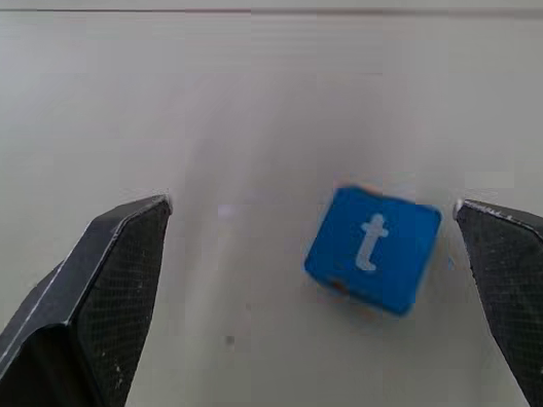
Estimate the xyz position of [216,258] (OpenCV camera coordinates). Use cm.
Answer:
(-1.8, 1.8, 13.4)

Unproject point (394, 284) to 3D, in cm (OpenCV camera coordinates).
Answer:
(3.1, 2.1, 10.7)

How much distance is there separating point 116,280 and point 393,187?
9.3cm

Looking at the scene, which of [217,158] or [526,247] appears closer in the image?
[526,247]

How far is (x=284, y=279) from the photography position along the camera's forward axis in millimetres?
127

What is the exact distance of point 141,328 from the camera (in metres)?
0.08

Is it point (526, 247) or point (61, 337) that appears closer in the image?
point (61, 337)

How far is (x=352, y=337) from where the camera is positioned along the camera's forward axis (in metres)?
0.11

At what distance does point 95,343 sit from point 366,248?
75 mm

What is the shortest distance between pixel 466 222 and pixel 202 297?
0.08m

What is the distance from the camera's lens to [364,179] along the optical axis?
13.5 centimetres

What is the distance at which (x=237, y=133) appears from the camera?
0.15 metres

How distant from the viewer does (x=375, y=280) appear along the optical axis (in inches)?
4.28

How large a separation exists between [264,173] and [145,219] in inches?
2.64

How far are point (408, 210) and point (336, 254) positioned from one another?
0.02 m

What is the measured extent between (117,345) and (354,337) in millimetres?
68

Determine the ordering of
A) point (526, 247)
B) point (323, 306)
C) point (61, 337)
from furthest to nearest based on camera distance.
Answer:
point (323, 306) > point (526, 247) > point (61, 337)

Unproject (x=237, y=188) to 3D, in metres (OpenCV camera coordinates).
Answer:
(-0.012, -0.005, 0.144)

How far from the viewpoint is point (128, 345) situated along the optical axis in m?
0.07

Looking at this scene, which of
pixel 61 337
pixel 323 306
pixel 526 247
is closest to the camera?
pixel 61 337

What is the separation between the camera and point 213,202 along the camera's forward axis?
0.471 ft

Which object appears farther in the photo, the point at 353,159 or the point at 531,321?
the point at 353,159

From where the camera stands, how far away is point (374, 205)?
0.12 metres
